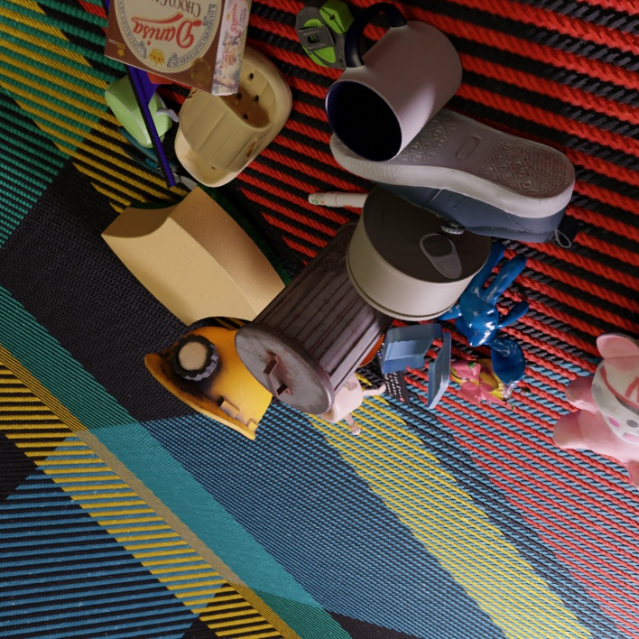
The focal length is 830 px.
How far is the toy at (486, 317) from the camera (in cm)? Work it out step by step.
Edge pixels: (502, 242), (502, 383)
Real span across the line of sight ≈ 14.9 cm
Span in pixels = 383 − 242 = 141 px
Depth = focal length × real span / span in pixels = 830 × 14.9 / 141 = 87.7 cm
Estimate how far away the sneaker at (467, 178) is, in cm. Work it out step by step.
Edge pixels: (330, 138), (574, 230)
Real span across the line of sight ≈ 23.7 cm
Span in pixels = √((574 − 330)² + (230 − 138)²) = 261 px
Depth = focal length × real span / span in pixels = 830 × 23.7 / 261 = 75.4 cm
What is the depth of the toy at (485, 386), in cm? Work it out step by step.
Edge pixels: (456, 390), (511, 391)
Real span across the line of sight ≈ 6.6 cm
Span in pixels = √((511 − 456)² + (391 − 390)²) = 55 px
Depth = focal length × real span / span in pixels = 830 × 6.6 / 55 = 99.6 cm
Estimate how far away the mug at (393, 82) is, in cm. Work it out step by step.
Edge pixels: (429, 24), (360, 156)
Real span across the line of sight ≈ 12.6 cm
Span in pixels = √((429 − 360)² + (156 − 24)²) = 149 px
Depth = focal length × real span / span in pixels = 830 × 12.6 / 149 = 70.2 cm
